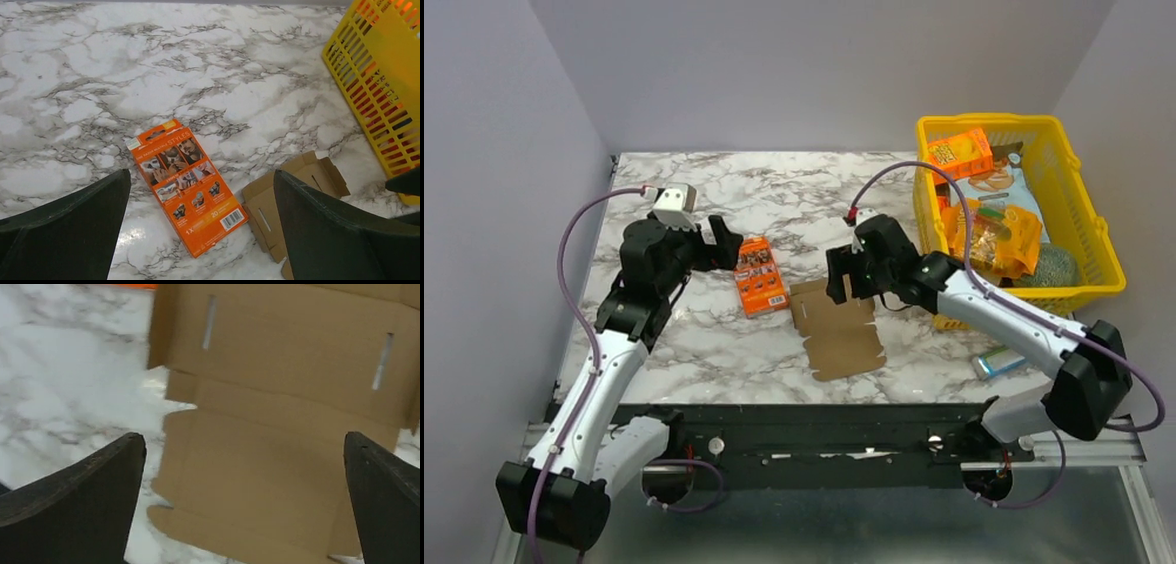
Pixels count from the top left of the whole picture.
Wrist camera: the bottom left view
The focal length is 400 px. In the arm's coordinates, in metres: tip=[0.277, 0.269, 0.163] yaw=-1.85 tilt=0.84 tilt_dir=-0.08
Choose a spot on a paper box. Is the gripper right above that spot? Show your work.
Paper box: at (287, 346)
Spot straight below the gripper: (293, 404)
Offset right in the picture ~ -0.004 m
Offset up in the picture ~ 0.042 m
Picture right, in the arm's axes = (cos(yaw), sin(yaw)) = (cos(-1.85), sin(-1.85)) = (-0.276, -0.961)
Picture up, in the arm's axes = (-sin(yaw), cos(yaw)) = (0.961, -0.276)
Move = offset right * picture right + offset up * picture up = -0.004 * (-0.276, -0.961) + 0.042 * (0.961, -0.276) = (0.041, -0.008) m
Goal = tip + move = (0.277, 0.269) + (0.041, -0.008) = (0.318, 0.261) m
Length of the move = sqrt(0.041**2 + (-0.008)**2) = 0.042 m
Lined up (within 0.02 m)? 0.042 >= 0.02, so no
